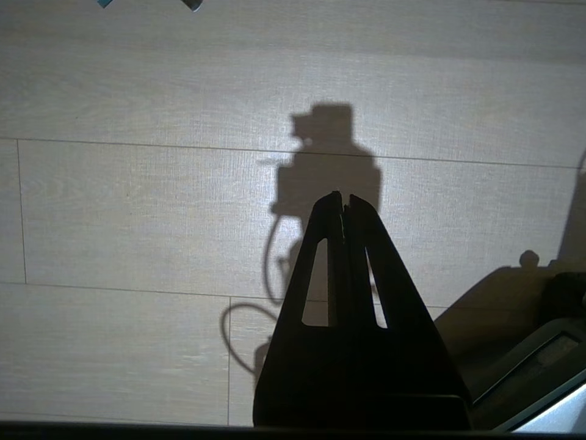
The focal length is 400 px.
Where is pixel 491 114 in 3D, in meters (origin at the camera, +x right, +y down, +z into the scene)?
(0.251, -0.133, 0.497)

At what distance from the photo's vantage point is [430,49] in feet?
1.607

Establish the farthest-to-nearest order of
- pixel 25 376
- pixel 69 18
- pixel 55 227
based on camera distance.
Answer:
pixel 25 376 > pixel 55 227 > pixel 69 18

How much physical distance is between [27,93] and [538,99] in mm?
651

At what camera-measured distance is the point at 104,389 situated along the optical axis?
584 mm

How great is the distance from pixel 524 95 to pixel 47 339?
0.723 meters

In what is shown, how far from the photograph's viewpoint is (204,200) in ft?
1.745

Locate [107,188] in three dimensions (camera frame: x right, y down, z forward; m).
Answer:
(-0.244, -0.042, 0.538)

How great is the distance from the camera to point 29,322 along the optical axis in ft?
1.886

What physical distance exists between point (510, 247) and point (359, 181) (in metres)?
0.219

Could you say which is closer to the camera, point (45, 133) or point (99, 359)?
point (45, 133)

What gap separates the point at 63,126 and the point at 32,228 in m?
0.146

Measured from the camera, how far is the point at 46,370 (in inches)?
23.04

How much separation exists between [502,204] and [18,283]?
66.6 centimetres

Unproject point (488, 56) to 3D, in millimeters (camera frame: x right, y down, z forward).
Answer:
(243, -203, 487)

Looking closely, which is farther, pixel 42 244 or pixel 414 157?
pixel 42 244

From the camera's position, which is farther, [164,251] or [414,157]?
[164,251]

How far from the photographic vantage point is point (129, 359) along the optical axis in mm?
573

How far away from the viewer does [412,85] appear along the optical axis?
49.7cm

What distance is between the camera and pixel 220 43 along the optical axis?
0.502 meters

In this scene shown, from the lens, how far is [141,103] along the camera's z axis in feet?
1.701

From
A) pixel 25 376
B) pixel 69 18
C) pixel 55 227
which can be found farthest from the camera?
pixel 25 376

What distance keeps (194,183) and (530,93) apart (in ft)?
1.449
